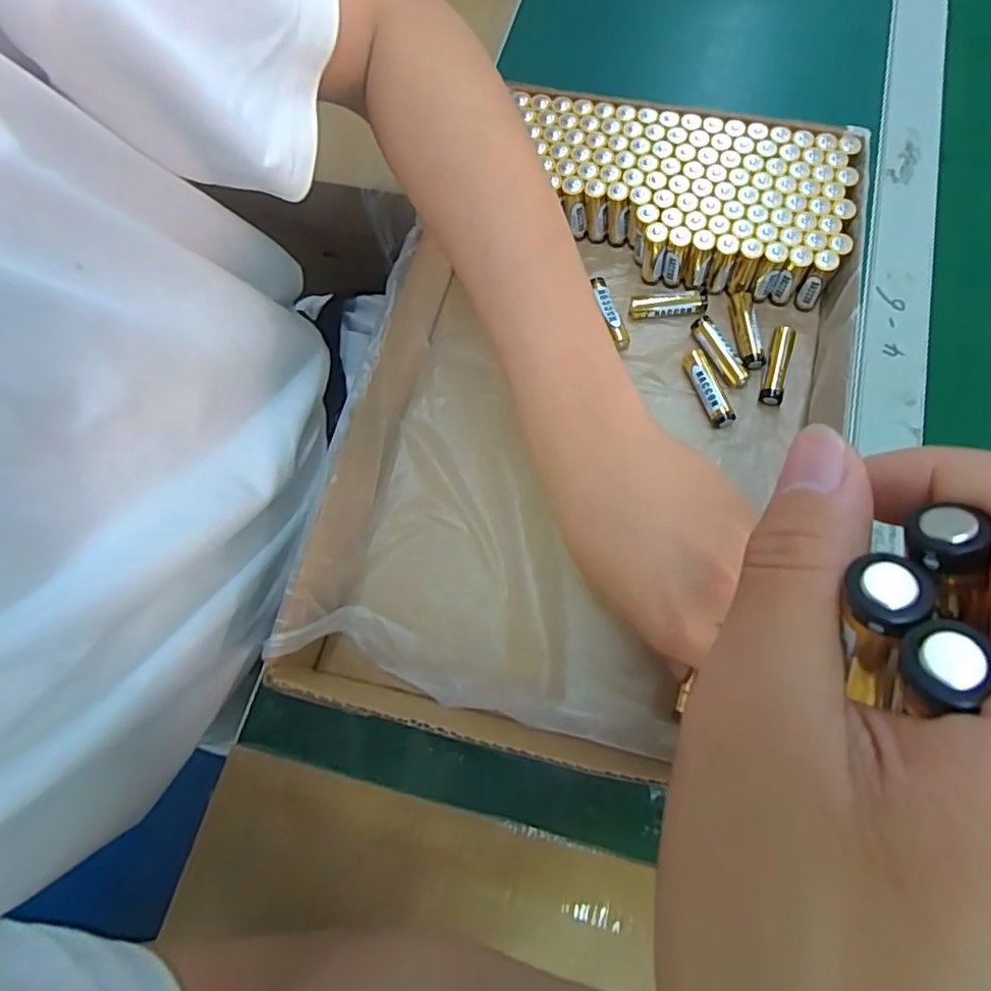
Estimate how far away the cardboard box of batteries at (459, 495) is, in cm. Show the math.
Endpoints: (763, 301), (606, 773)
Actual size ≈ 28.8 cm
Apparent size = sqrt((763 - 606)^2 + (773 - 301)^2) = 497 px
Focal length ≈ 600 px
Distance from the camera = focal length * actual size / apparent size = 600 * 28.8 / 497 = 34.8 cm
